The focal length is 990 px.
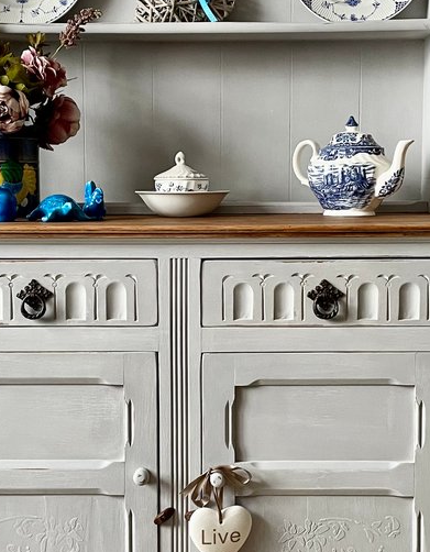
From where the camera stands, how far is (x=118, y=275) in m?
1.70

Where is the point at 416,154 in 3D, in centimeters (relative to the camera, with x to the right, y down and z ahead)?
(44, -26, 216)

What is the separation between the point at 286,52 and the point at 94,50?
42cm

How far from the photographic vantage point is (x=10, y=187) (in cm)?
186

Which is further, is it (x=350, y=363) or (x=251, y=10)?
(x=251, y=10)

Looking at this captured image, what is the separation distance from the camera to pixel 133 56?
7.10ft

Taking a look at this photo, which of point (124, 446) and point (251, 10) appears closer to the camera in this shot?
point (124, 446)

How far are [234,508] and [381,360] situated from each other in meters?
0.36

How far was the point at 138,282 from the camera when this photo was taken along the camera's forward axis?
5.57 ft

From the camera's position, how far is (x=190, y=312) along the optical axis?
1703 mm

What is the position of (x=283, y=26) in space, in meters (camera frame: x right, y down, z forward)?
(0.13, -0.49, 1.95)

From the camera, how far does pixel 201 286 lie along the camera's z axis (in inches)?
66.9

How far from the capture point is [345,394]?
1723 millimetres

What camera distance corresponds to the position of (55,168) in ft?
7.15

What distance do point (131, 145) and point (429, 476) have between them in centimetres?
96

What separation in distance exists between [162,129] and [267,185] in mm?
263

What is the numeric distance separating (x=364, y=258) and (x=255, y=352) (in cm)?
24

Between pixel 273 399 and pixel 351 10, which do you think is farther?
pixel 351 10

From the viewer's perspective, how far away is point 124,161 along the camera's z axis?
2.19 metres

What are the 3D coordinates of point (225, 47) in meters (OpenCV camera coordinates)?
(0.02, -0.50, 2.16)

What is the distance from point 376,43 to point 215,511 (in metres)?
1.07
